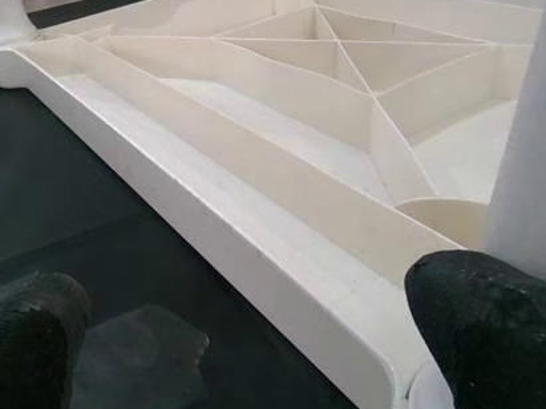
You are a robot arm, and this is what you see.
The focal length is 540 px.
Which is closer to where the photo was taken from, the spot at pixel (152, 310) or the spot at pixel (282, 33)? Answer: spot at pixel (152, 310)
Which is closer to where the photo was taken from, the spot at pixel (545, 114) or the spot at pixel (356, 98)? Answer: spot at pixel (545, 114)
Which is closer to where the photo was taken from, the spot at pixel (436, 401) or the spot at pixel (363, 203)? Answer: spot at pixel (436, 401)
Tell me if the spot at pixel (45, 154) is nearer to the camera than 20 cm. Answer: no
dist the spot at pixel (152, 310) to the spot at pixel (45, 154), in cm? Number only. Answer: 16.2
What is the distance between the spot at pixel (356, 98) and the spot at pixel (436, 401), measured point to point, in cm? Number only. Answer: 18.5
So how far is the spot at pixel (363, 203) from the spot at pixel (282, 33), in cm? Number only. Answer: 27.0
